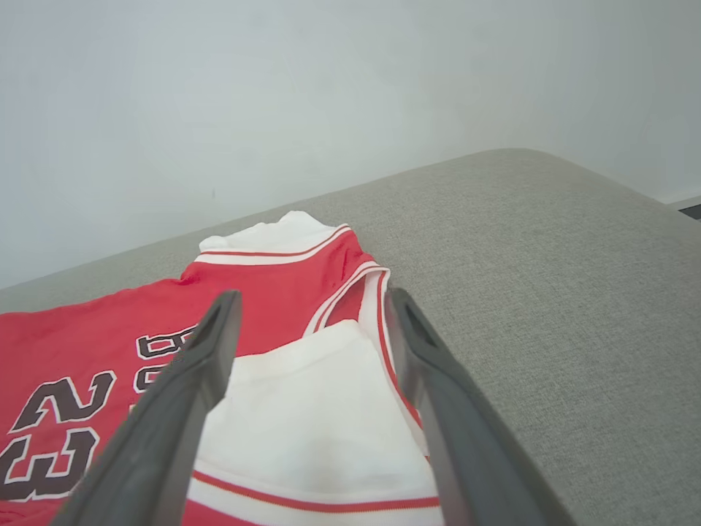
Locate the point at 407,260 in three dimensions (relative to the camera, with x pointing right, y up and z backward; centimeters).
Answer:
(4.8, 0.2, -30.5)

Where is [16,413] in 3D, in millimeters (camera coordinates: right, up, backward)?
(-255, -114, -240)

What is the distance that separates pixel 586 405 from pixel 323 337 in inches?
6.02

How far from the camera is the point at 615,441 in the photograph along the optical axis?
6.56 inches

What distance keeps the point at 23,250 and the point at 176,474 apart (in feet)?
2.64

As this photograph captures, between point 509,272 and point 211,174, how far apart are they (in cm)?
51.3

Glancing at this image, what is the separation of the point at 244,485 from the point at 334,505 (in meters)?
0.05

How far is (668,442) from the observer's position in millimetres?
161

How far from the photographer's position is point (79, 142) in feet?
1.81

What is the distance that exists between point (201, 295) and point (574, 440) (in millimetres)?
282

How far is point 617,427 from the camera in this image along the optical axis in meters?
0.17

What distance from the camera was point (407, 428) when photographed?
0.18 meters

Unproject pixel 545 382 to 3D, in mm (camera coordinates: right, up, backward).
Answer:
(108, -66, -198)

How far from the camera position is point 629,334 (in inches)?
8.38

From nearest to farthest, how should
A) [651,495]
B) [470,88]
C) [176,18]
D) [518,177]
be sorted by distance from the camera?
[651,495]
[518,177]
[176,18]
[470,88]

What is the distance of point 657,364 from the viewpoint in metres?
0.19

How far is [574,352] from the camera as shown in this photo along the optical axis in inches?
8.25

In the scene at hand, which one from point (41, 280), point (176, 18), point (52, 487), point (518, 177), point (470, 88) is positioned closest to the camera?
point (52, 487)

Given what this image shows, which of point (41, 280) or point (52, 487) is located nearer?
point (52, 487)

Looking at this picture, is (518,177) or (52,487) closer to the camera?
(52,487)

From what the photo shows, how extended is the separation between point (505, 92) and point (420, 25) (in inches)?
6.90

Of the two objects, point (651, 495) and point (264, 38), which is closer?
point (651, 495)

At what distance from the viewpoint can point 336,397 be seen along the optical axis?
0.668ft
